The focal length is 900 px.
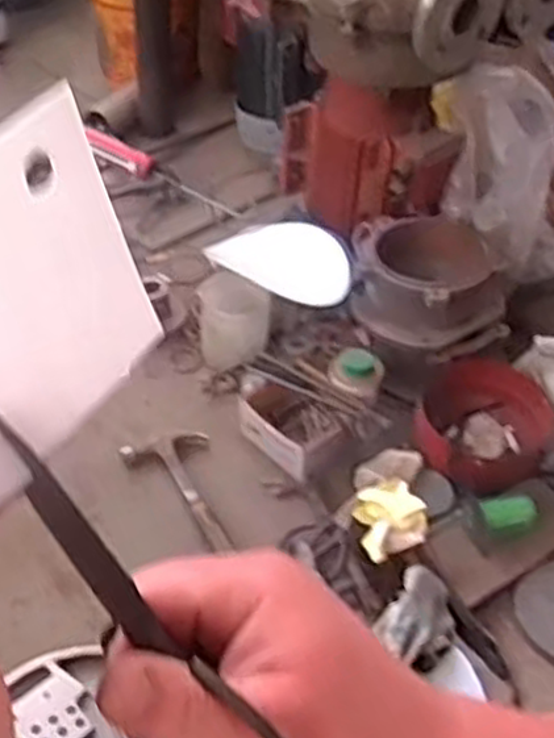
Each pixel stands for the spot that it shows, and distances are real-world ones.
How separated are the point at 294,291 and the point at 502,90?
576 mm

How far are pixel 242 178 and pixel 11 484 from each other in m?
2.01

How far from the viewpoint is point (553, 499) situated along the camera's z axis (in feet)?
4.70

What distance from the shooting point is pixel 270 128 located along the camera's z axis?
221.4cm

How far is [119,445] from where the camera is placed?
4.843 feet

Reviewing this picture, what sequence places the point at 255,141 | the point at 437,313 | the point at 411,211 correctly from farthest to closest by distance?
the point at 255,141, the point at 411,211, the point at 437,313

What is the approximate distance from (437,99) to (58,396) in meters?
1.66

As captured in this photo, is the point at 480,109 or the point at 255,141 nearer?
the point at 480,109

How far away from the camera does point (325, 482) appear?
1.41m

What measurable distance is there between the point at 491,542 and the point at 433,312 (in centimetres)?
38.7

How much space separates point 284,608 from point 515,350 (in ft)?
4.81

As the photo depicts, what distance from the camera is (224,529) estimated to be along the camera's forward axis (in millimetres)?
1336

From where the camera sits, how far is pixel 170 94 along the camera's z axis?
88.77 inches

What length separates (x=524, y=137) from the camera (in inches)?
68.89

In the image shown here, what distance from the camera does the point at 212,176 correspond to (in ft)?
7.48

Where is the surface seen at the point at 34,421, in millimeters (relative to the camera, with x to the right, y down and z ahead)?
(-71, 15, 257)

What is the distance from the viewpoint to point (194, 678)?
0.902 ft

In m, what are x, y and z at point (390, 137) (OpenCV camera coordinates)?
(0.198, -0.408, 1.618)

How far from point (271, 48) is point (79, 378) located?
75.20 inches

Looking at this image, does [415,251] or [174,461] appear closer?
[174,461]

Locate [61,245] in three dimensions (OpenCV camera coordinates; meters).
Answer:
(-0.062, -0.036, 0.256)

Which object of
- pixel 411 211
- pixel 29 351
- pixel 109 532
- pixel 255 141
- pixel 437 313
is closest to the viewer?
pixel 29 351
